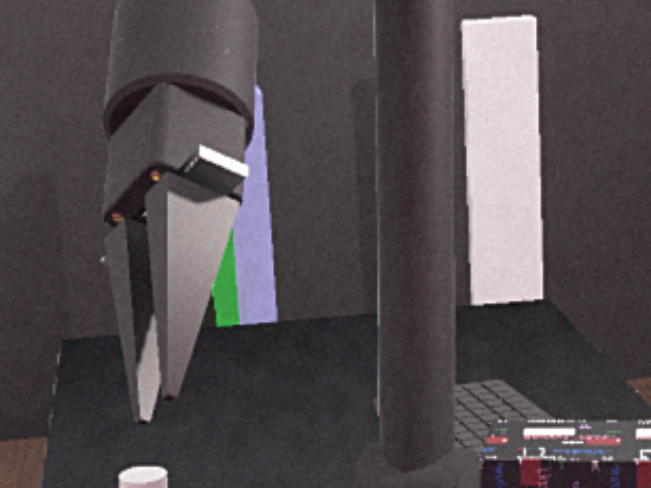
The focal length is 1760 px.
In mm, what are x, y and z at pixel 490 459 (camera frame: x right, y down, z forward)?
(84, 110, 896)

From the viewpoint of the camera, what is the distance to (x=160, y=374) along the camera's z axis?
0.704m

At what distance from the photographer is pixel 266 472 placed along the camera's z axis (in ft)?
4.988

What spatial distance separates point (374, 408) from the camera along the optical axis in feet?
5.467

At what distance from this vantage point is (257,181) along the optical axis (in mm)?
2970

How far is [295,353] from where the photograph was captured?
187.6 cm

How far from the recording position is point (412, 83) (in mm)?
1027

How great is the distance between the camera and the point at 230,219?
74.7 centimetres

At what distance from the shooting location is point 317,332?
1.954 metres

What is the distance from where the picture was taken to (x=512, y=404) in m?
1.610
